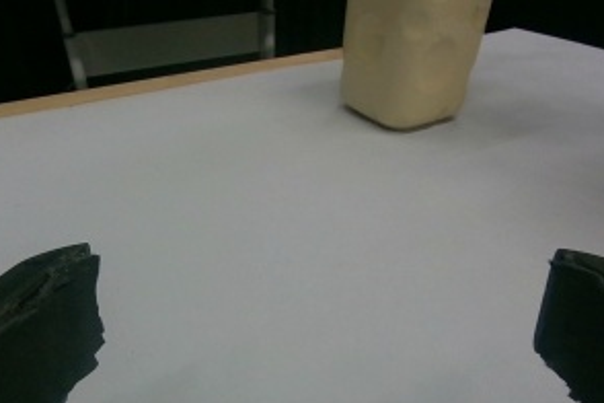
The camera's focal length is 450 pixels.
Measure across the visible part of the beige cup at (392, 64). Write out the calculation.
Real size ≈ 9.7 cm
Edge pixels: (344, 64), (473, 64)
Apparent size = 473 − 344 = 129 px
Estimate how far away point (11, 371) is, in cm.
6.4
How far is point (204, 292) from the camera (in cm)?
20.8
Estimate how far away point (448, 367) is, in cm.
17.7
